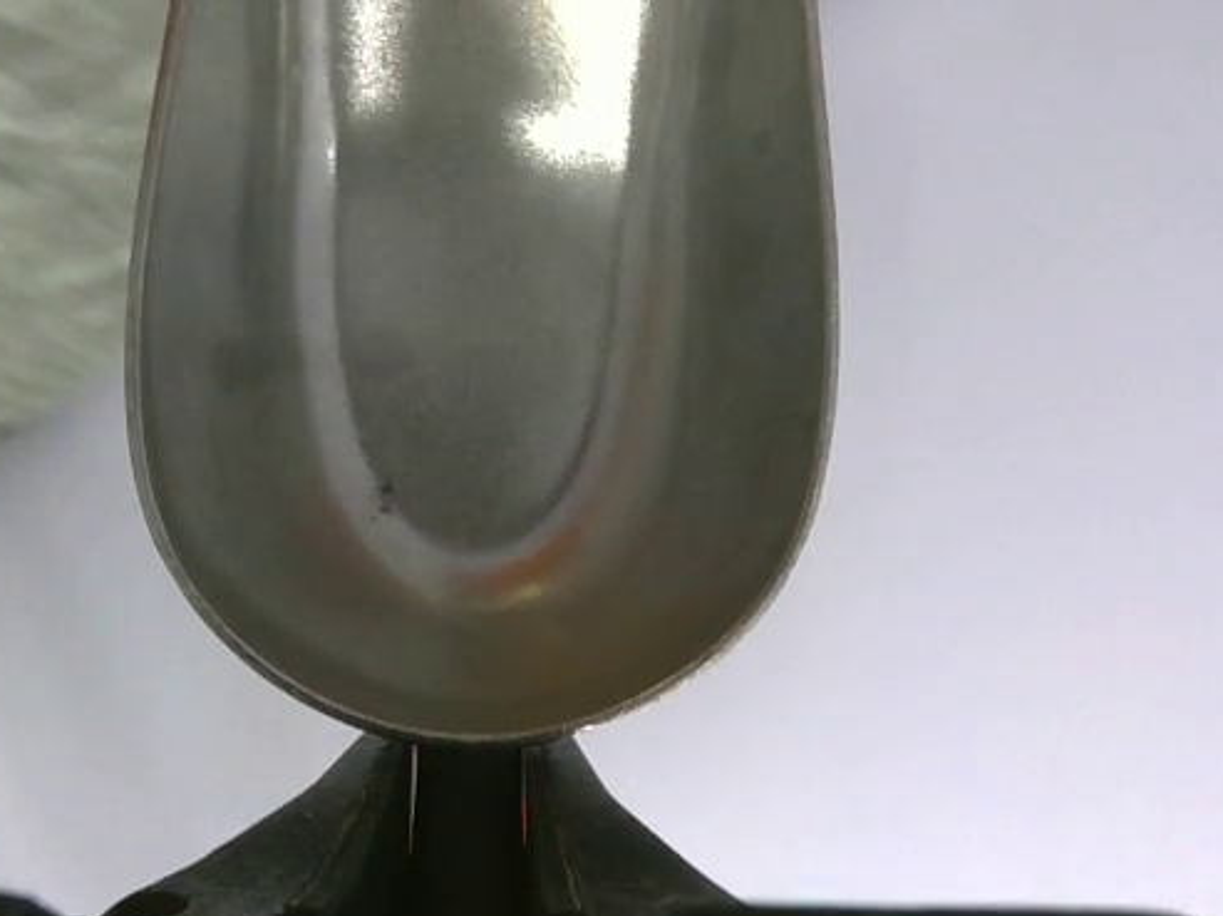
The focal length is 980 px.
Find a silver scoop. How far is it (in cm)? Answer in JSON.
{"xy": [484, 311], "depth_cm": 12.7}
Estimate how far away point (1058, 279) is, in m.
0.36
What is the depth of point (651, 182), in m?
0.12
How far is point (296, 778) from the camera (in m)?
0.41
